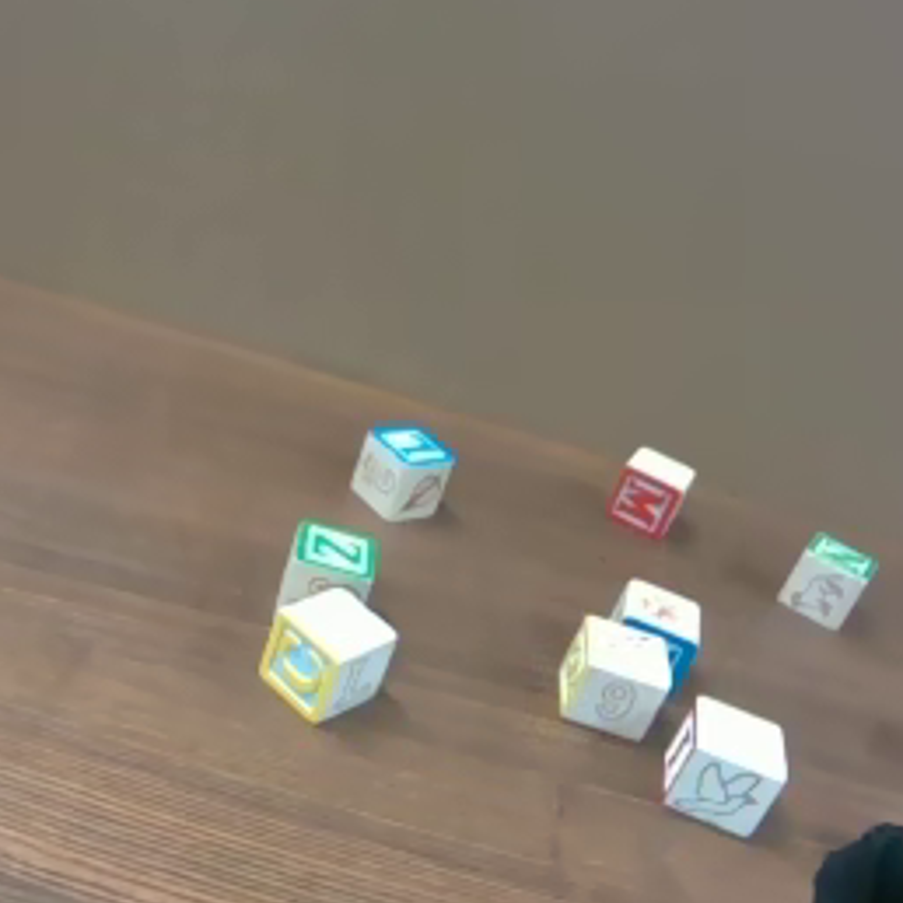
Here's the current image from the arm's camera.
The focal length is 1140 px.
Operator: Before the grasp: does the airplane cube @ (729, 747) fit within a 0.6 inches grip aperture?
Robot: no
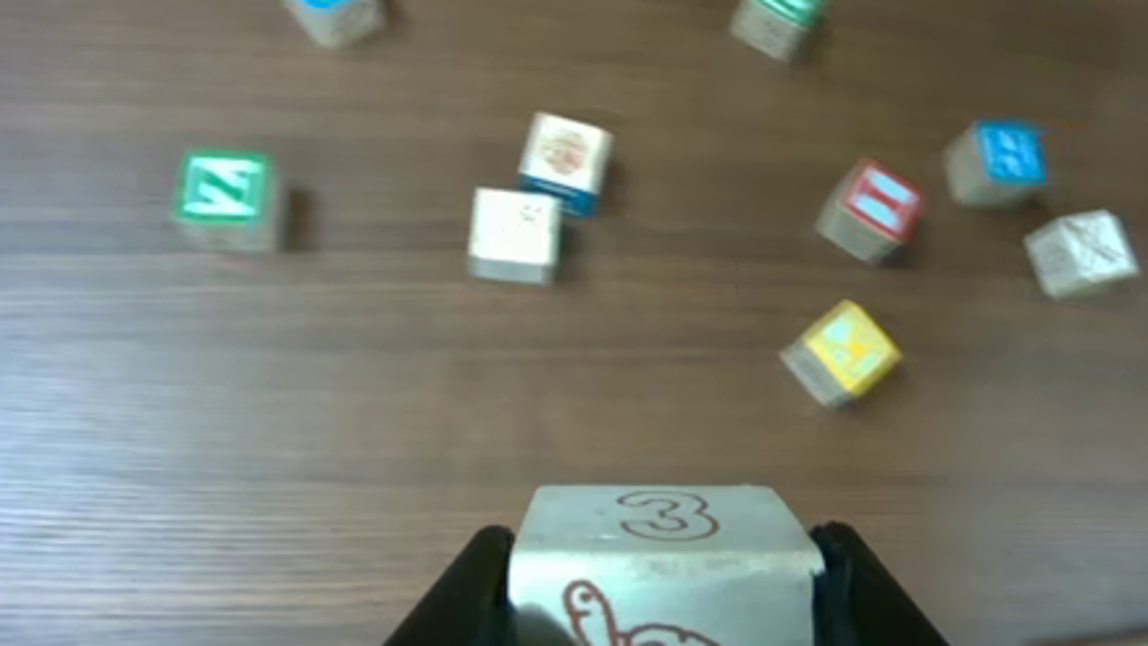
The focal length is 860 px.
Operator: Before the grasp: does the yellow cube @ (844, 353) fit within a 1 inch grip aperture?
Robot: no
